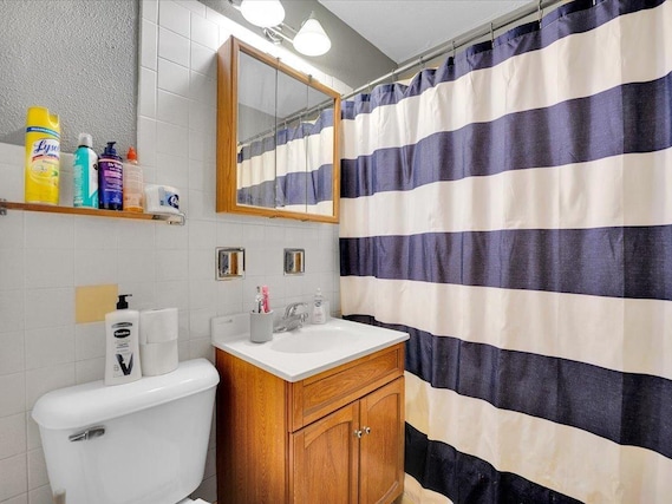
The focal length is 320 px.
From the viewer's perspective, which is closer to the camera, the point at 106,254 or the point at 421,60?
the point at 106,254

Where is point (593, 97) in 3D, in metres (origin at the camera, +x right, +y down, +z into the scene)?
(0.78, -0.47, 1.00)

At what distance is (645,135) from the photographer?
93 cm

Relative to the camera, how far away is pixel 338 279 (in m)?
1.70

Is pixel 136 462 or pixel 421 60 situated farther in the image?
pixel 421 60

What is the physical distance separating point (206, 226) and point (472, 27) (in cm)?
174

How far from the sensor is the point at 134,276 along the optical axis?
98 centimetres

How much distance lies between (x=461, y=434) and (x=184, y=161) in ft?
4.81

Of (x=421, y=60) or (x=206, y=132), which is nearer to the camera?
(x=206, y=132)

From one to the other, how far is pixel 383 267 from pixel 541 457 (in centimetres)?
88

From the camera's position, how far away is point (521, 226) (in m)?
1.13

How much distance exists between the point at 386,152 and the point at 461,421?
1187 mm

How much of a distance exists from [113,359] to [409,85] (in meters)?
1.52

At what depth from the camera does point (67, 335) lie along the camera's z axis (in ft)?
2.83

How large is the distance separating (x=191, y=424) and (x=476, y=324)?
1.05m

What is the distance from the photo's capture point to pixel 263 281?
4.38 feet

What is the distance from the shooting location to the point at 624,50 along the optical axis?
942 millimetres

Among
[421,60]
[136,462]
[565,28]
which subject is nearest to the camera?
[136,462]

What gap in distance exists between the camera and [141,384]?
0.86 metres

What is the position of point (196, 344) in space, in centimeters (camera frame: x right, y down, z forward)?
(-51, 33, 112)

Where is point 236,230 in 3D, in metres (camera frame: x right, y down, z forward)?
(-0.40, -0.09, 1.25)

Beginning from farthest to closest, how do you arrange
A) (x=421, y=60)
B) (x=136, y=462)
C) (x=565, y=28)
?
1. (x=421, y=60)
2. (x=565, y=28)
3. (x=136, y=462)

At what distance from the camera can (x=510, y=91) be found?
1.14 meters
